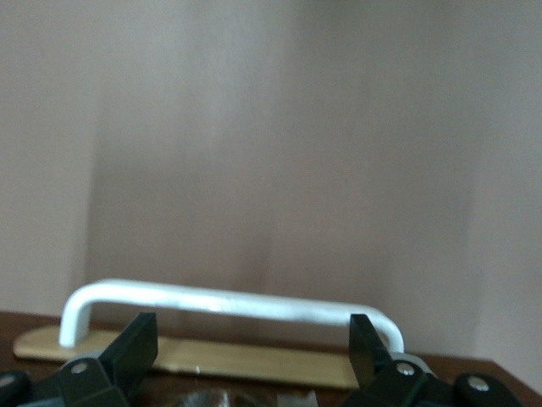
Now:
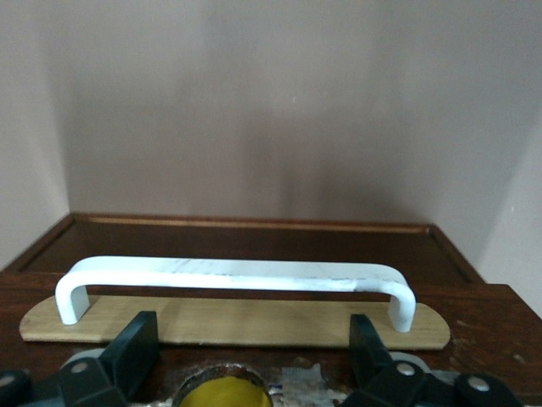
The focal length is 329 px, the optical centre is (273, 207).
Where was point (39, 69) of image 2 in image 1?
[66, 259]
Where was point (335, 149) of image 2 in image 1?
[310, 337]
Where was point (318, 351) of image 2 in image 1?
moved
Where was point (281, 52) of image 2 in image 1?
[266, 258]
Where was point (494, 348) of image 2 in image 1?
out of view
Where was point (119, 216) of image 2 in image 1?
hidden
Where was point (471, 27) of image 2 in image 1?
[411, 248]
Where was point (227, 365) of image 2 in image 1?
moved
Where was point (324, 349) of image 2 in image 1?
moved
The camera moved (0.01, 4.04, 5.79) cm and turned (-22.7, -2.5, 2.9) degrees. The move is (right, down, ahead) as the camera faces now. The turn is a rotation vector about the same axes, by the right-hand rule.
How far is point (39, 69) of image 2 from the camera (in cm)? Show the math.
Same point in image 1: (66, 259)
Lens distortion: small
Corrected for the turn = (66, 259) rotated by (22.7, 2.5, -2.9) degrees = (83, 137)
Parallax in y = 137 - 69 = 68 px
Pixels from centre = 137 - 207 = -70 px
Depth = (focal length * move down - pixels from centre * move ahead) / parallax = (329 * 4.04 - (-70) * 5.79) / 68 = (1329.16 - (-405.3)) / 68 = 1734.46 / 68 = 25.5 cm
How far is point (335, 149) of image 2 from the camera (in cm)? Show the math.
Same point in image 1: (310, 337)
Lens distortion: small
Corrected for the turn = (310, 337) rotated by (22.7, 2.5, -2.9) degrees = (325, 199)
Parallax in y = 199 - 149 = 50 px
Pixels from centre = 199 - 207 = -8 px
Depth = (focal length * move down - pixels from centre * move ahead) / parallax = (329 * 4.04 - (-8) * 5.79) / 50 = (1329.16 - (-46.32)) / 50 = 1375.48 / 50 = 27.5 cm
